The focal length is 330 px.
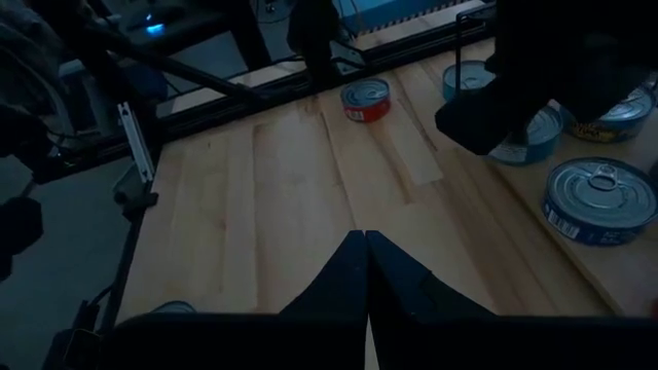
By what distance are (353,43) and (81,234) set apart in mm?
659

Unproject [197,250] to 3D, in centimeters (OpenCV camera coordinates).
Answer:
(-19.1, 9.1, 48.1)

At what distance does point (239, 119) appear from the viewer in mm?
693

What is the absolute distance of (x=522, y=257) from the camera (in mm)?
362

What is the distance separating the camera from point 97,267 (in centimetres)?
52.5

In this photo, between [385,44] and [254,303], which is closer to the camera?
[254,303]

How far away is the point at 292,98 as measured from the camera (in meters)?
0.684

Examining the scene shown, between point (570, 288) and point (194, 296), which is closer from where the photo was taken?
point (570, 288)

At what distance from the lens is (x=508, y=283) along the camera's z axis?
347 mm

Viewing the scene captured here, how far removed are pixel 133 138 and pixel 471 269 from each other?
2.009 feet

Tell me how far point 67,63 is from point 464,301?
190.2 cm

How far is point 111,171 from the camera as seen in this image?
70.9cm

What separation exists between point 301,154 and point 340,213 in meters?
0.153

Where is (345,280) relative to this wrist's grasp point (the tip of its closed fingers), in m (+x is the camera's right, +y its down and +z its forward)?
(-0.007, 0.001, -0.039)

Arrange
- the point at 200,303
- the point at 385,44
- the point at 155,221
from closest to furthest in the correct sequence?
the point at 200,303, the point at 155,221, the point at 385,44

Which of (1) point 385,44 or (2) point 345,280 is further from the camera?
(1) point 385,44

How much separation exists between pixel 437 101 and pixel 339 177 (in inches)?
8.88

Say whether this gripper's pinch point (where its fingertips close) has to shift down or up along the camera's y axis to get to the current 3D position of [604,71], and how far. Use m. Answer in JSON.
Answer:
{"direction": "up", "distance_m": 0.103}

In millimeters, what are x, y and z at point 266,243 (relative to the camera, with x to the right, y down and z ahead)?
(-87, 77, 461)

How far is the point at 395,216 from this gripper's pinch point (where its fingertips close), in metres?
0.338

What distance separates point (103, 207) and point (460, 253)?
2.083 ft

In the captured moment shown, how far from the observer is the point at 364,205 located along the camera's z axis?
1.522ft

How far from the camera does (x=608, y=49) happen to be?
0.218 metres

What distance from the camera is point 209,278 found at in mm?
445

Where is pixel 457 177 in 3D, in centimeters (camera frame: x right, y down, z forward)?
(17.3, -1.4, 45.5)

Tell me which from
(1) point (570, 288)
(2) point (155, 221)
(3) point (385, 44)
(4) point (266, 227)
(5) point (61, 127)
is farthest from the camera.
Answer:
(5) point (61, 127)

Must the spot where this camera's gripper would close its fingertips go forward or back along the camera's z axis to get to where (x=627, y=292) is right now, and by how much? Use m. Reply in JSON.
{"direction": "forward", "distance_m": 0.168}
